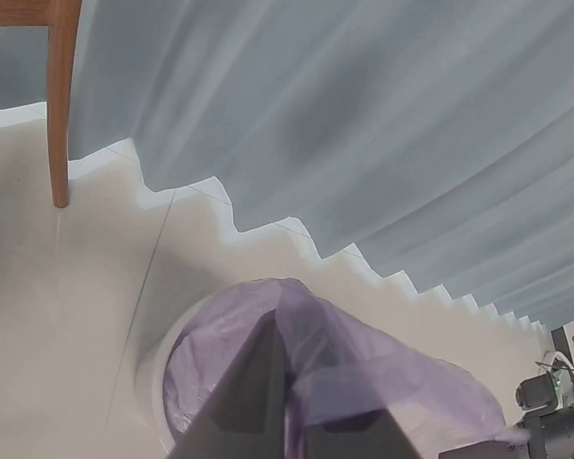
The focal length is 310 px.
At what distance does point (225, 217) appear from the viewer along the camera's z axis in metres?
0.676

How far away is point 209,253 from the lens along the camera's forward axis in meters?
0.619

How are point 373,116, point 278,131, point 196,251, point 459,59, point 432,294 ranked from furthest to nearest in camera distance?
1. point 432,294
2. point 196,251
3. point 278,131
4. point 373,116
5. point 459,59

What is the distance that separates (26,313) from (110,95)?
36.4 cm

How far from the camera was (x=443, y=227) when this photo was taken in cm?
67.4

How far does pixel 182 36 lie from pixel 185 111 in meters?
0.114

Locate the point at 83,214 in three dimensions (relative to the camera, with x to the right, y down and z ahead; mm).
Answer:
(-365, -12, 491)

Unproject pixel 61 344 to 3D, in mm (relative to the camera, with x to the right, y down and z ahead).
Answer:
(-336, 192, 398)

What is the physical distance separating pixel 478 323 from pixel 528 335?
0.631m

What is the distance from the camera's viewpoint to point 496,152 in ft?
1.417

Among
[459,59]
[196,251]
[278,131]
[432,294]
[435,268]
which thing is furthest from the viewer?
[432,294]

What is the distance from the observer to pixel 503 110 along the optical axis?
0.398 m

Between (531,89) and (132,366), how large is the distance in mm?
761

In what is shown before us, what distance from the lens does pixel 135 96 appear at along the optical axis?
452 millimetres

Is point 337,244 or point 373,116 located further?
point 337,244

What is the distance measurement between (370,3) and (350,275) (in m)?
0.659

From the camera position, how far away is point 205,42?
1.108 feet

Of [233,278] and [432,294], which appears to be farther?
[432,294]

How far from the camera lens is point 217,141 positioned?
50.0 cm

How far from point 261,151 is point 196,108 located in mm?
179

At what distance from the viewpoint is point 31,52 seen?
35.6 cm

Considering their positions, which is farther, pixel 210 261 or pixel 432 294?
pixel 432 294

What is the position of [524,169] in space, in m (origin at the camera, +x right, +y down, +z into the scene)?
(0.481, -0.097, 0.515)
